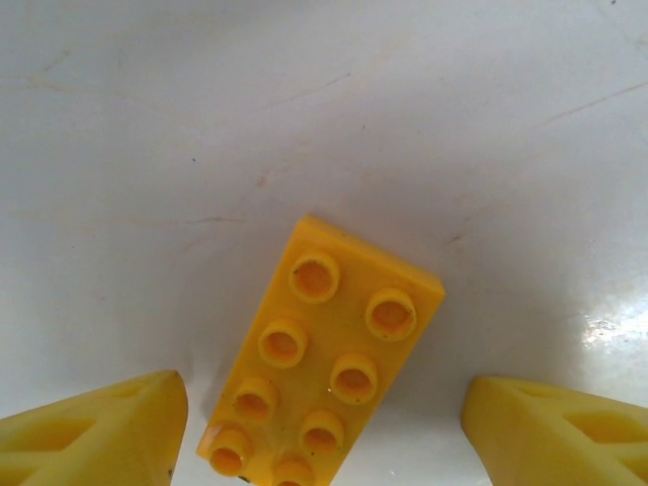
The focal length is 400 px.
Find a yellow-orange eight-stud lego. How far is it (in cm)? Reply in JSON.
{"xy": [345, 313], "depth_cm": 7.8}
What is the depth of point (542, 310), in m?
0.08
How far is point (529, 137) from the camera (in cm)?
7.5
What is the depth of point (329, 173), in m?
0.08
